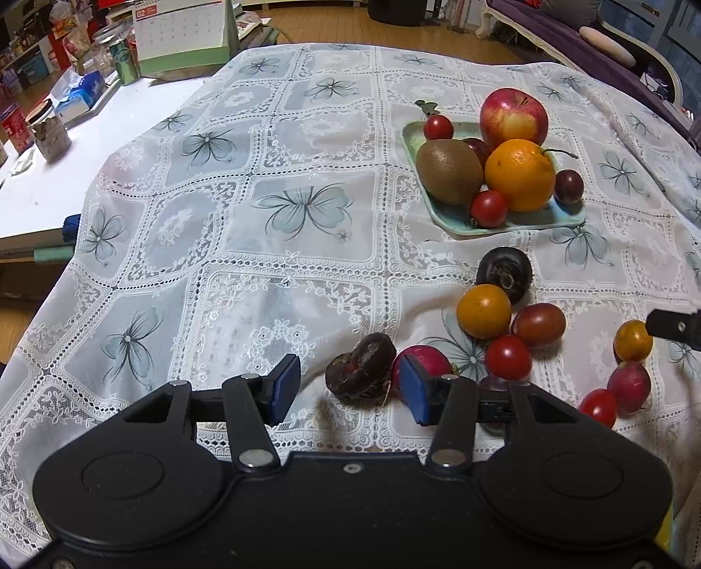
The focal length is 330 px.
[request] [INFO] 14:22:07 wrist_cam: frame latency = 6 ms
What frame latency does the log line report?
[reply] The log line reports a frame latency of 6 ms.
[request] Depth reading at the dark wrinkled fruit located at [361, 372] (cm)? Just the number.
[reply] 16.8
[request] Distance to the pale green tray located at [442, 210] exceeds distance to the red tomato located at [508, 357] by how much (cm)? Just the number.
[reply] 7.8
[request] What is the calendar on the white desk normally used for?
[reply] Keeping track of dates
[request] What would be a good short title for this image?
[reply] Gripper over a table of produce
[request] Camera-to-apple located at [513, 115] range (cm)? Just the number.
[reply] 26.0
[request] Given the point at [370, 208] and the yellow tomato located at [484, 312], return the one farther from the camera.
[reply] point at [370, 208]
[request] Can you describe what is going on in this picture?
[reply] A black gripper with blue-tipped fingers is held over a table covered by a white lace cloth with a floral pattern. Fruit sits on a small tray, and more small round produce and dark mushrooms lie loose on the cloth. A cluttered white desk and a purple seat are in the background.
